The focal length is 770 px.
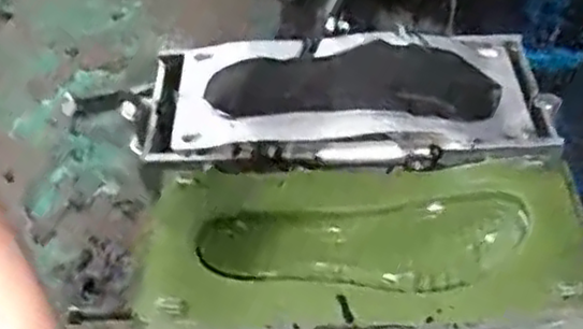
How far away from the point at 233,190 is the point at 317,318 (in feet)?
0.556

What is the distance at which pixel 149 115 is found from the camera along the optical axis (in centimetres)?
85.3

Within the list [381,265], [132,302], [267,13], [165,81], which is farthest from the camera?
[267,13]

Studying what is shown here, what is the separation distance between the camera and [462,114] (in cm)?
77.9

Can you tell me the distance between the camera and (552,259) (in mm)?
652

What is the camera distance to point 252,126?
798 millimetres

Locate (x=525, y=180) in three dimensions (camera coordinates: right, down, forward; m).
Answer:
(0.216, 0.014, 0.707)

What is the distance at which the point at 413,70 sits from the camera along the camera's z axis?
84.1 centimetres

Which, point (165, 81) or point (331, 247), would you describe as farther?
point (165, 81)

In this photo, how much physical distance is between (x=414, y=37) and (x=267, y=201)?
28.8cm

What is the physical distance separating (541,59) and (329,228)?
537 mm

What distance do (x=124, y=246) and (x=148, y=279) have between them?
37 mm

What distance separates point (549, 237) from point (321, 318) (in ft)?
0.712

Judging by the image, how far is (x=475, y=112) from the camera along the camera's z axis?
2.537ft

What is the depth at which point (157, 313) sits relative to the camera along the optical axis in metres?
0.629

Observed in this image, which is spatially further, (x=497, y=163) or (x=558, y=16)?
(x=558, y=16)

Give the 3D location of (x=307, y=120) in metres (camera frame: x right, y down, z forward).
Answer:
(0.017, -0.044, 0.791)

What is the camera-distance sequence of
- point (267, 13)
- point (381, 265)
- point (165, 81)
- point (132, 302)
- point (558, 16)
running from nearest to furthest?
point (132, 302)
point (381, 265)
point (165, 81)
point (558, 16)
point (267, 13)

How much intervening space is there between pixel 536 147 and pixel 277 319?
30.0cm

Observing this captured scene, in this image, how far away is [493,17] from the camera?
109.5 centimetres

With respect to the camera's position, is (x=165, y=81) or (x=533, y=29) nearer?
(x=165, y=81)

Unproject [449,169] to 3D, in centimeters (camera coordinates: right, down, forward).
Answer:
(15.1, 0.5, 73.4)

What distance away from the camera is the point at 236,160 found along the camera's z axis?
30.10 inches
